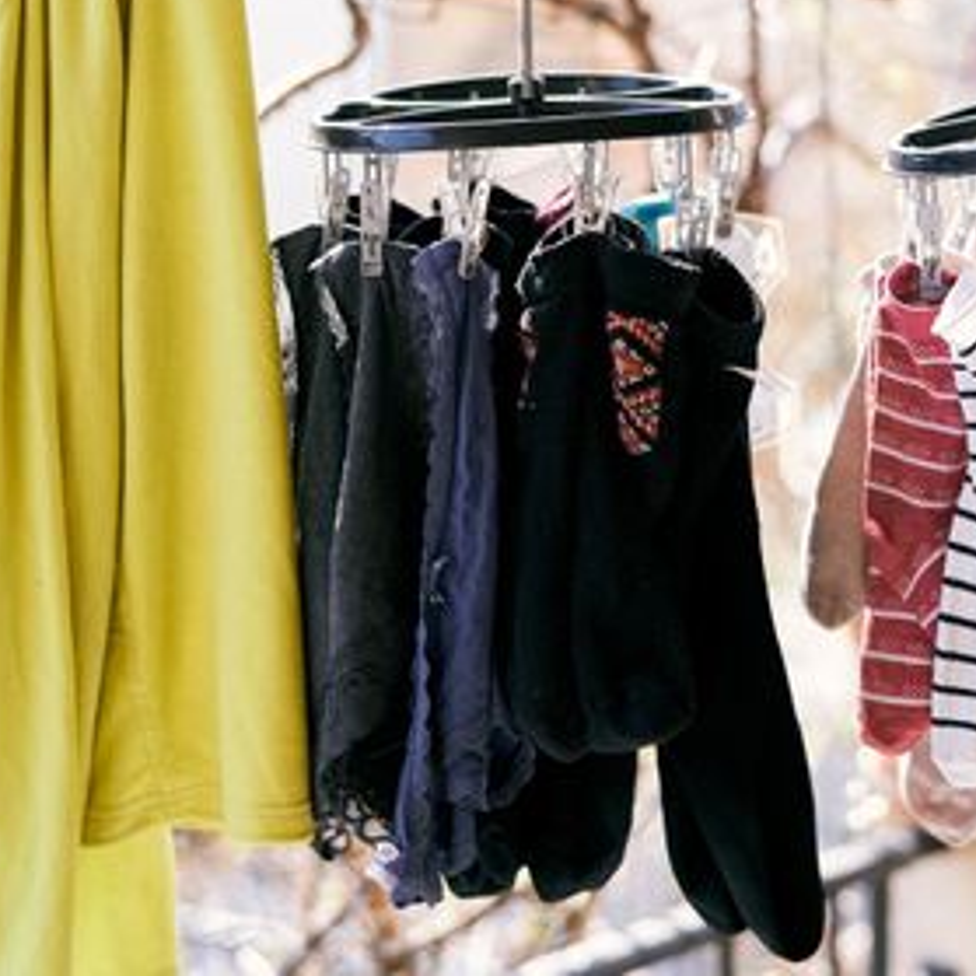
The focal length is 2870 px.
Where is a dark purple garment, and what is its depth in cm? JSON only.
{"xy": [456, 589], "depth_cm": 151.1}
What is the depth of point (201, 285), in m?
1.554
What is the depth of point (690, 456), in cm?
152.9
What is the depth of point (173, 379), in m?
1.564
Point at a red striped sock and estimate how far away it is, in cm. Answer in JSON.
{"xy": [907, 508], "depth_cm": 160.9}
